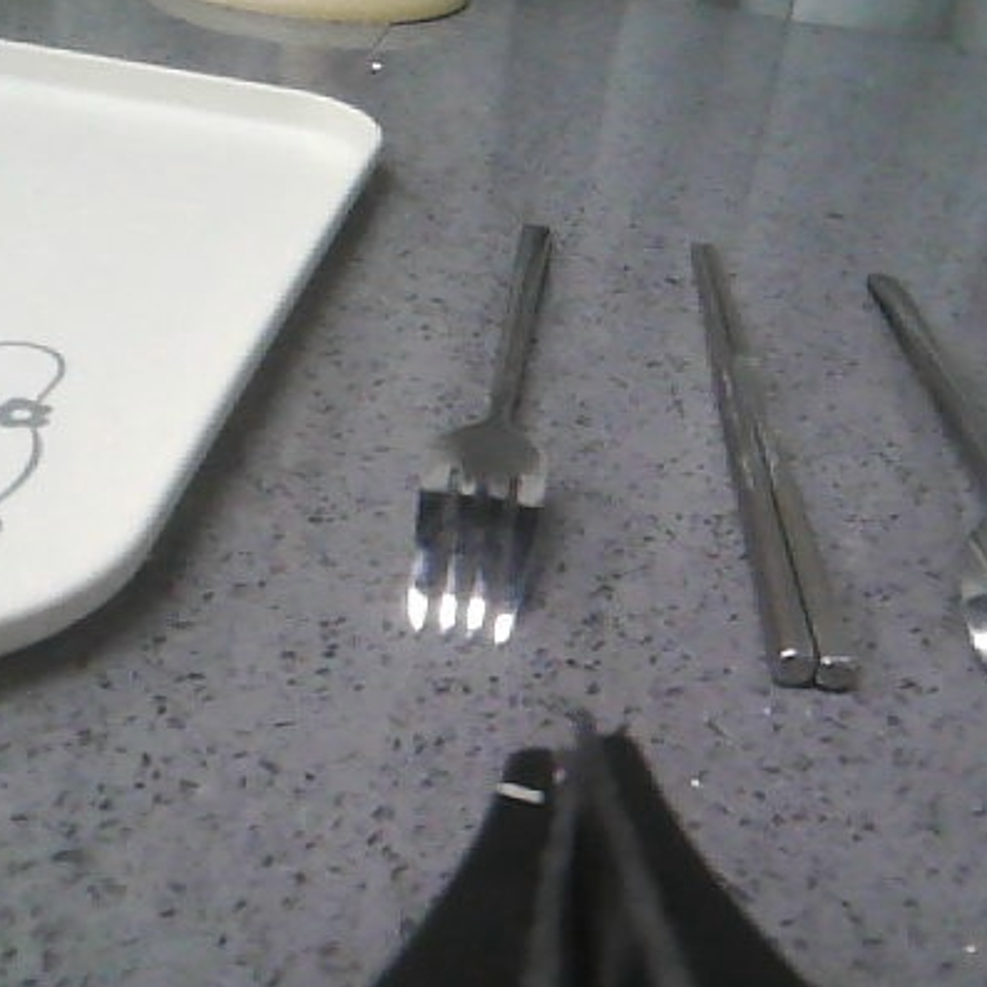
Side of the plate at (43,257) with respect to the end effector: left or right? Left.
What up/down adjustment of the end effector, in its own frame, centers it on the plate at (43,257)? Up 2.2 centimeters.
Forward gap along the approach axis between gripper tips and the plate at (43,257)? About 20.2 centimeters.
